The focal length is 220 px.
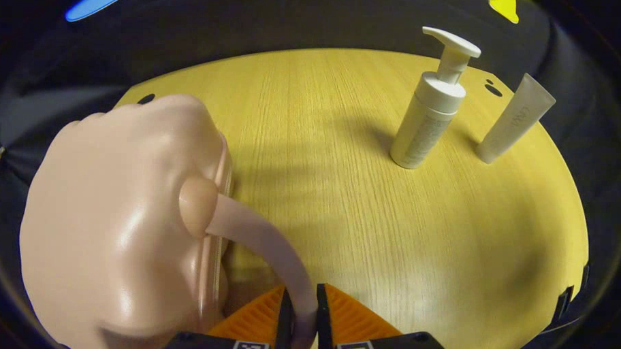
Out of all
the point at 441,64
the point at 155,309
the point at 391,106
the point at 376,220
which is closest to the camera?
the point at 155,309

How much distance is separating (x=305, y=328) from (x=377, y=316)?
4.1 cm

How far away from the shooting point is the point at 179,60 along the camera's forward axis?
40.3 cm

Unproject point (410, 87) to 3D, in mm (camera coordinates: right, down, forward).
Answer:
(191, -196, 366)

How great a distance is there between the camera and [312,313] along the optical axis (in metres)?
0.098

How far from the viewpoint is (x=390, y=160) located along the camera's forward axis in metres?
0.266

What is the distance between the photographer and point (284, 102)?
32.7 cm

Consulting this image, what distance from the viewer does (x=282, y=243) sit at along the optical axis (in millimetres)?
103

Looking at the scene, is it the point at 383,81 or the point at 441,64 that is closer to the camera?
the point at 441,64

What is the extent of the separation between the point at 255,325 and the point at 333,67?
1.508 ft

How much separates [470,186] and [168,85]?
629 millimetres

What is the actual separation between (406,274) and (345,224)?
3.53 inches

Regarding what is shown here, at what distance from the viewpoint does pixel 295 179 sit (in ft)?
0.821

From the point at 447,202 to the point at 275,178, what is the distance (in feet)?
0.689

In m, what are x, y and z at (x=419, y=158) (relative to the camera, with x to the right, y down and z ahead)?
(0.129, -0.023, 0.238)

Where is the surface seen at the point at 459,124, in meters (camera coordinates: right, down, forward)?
(0.254, -0.103, 0.307)

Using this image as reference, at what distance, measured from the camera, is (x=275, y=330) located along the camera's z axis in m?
0.076

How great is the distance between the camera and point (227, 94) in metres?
0.348

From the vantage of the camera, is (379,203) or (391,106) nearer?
(379,203)

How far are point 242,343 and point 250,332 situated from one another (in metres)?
0.017

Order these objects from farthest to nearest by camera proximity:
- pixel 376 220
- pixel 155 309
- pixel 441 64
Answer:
1. pixel 376 220
2. pixel 441 64
3. pixel 155 309

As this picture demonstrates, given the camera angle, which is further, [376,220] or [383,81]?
[383,81]

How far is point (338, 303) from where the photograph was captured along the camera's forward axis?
10.5cm
